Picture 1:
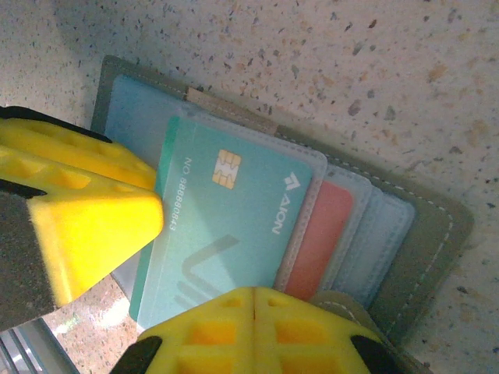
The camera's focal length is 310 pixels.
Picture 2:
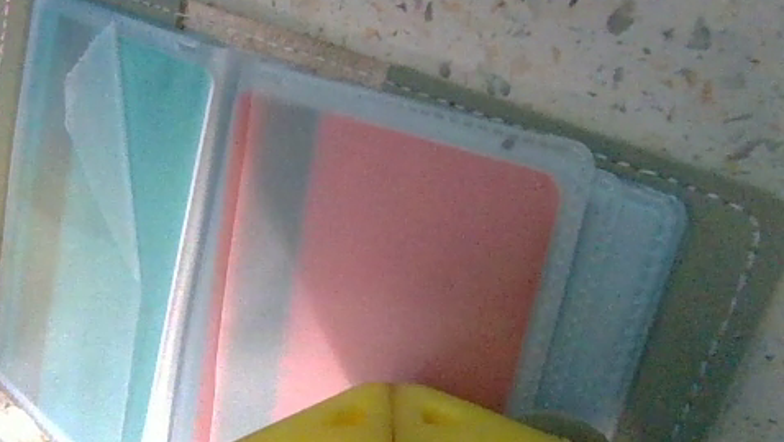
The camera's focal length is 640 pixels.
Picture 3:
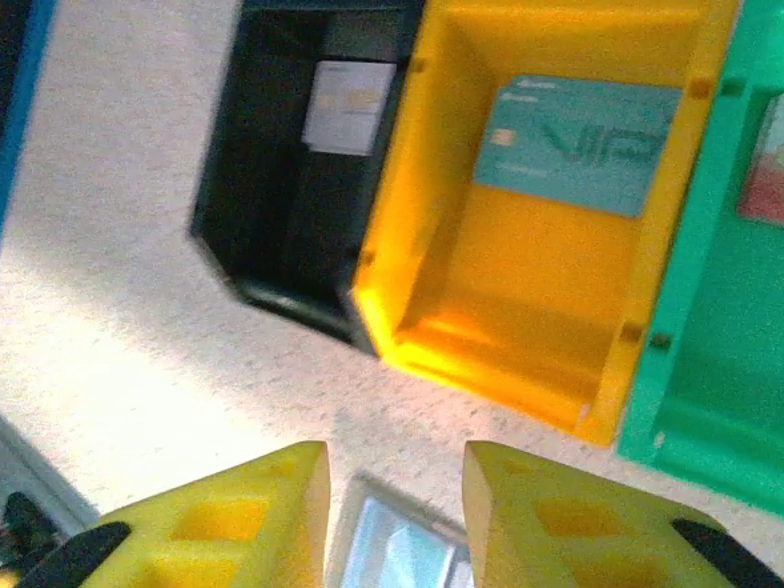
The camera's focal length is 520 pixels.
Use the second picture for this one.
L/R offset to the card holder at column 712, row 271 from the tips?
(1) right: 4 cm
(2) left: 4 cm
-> (1)
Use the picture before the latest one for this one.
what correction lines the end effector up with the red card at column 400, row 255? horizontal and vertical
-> Right: 0 cm; up: 2 cm.
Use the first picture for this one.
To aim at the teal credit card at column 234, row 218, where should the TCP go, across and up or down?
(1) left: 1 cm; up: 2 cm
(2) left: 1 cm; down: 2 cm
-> (1)
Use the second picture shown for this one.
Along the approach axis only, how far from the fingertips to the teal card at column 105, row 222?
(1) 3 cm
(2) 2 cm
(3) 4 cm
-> (3)
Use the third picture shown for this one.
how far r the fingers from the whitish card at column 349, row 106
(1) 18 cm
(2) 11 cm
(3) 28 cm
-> (3)
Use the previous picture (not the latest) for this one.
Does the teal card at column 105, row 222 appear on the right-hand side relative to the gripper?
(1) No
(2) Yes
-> (1)
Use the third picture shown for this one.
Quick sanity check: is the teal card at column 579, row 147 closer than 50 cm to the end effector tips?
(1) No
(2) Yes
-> (2)
